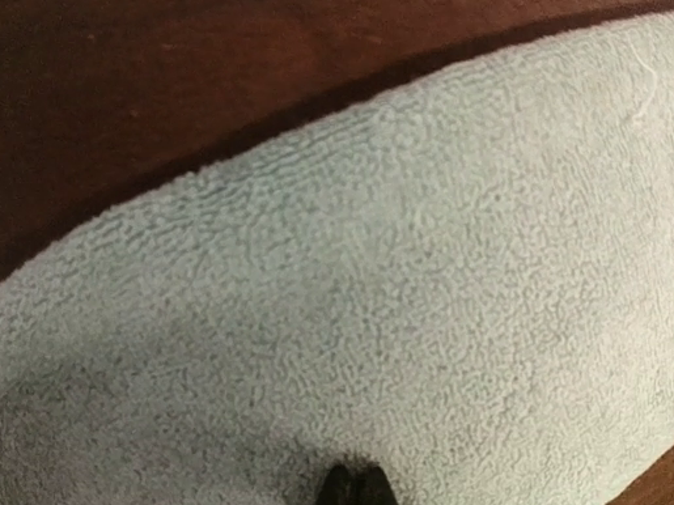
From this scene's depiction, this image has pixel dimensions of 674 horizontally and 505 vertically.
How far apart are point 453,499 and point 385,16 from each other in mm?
113

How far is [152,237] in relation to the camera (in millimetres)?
82

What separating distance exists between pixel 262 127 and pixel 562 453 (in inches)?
4.30

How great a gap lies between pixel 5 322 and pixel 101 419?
3.0cm

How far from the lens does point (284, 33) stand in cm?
8.3

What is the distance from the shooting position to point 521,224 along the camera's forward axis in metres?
0.091

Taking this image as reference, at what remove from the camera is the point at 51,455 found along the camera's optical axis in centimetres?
7.8

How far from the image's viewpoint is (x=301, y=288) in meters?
0.085

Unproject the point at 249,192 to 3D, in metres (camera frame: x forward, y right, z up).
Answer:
(0.084, -0.017, 0.012)

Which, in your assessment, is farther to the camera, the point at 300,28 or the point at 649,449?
the point at 649,449

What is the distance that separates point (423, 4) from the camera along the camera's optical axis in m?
0.087

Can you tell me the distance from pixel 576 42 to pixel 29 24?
5.20 inches

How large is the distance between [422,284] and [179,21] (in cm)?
7.5

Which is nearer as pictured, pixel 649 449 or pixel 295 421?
pixel 295 421

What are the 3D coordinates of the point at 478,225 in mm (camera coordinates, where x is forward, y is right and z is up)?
(90, 30, 6)

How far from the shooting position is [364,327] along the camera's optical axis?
0.087 m

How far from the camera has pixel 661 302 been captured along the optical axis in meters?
0.102

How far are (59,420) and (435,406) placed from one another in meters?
0.083

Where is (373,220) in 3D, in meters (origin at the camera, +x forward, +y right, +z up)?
(0.087, 0.007, 0.006)

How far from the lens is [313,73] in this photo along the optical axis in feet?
0.280
